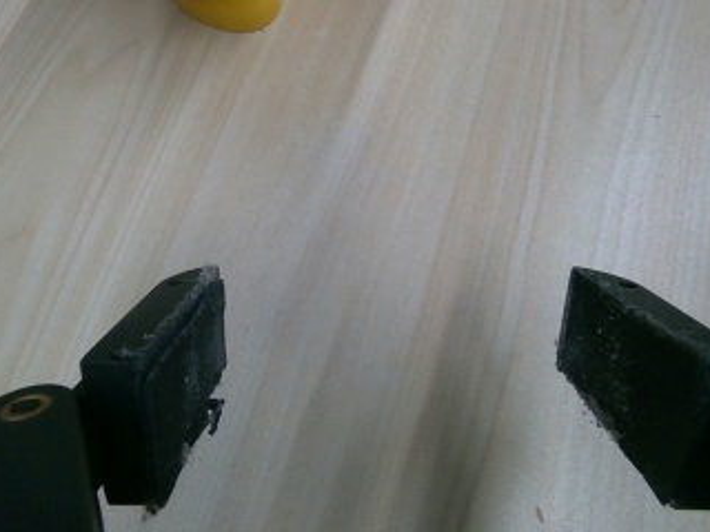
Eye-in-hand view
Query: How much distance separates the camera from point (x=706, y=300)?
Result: Looks like 13.9 centimetres.
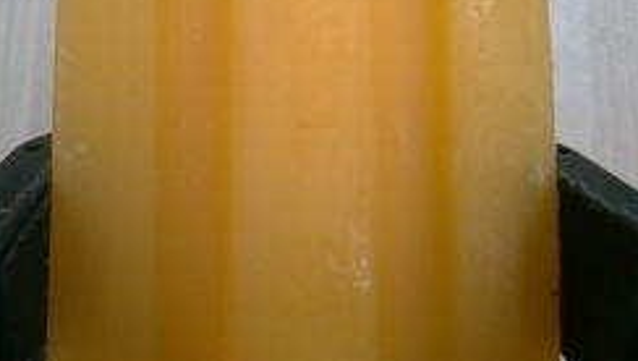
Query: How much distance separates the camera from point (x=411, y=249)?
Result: Looks like 7.7 centimetres.
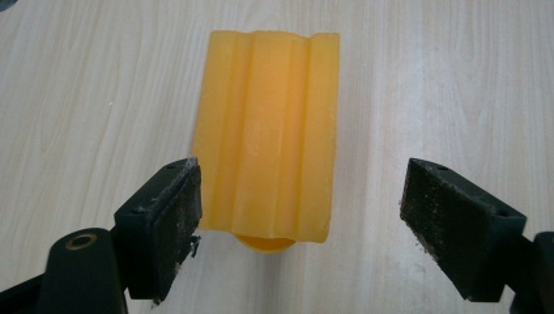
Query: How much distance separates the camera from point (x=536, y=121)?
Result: Looks like 21.2 centimetres.
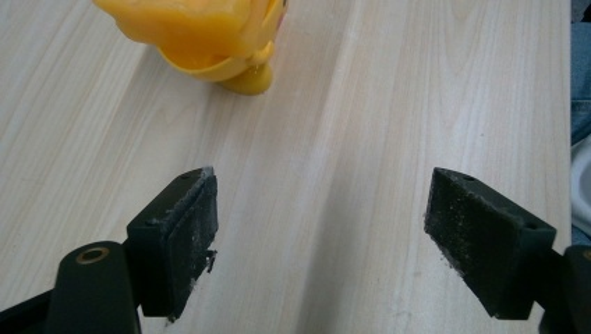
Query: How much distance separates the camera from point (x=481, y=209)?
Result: Looks like 7.5 centimetres.
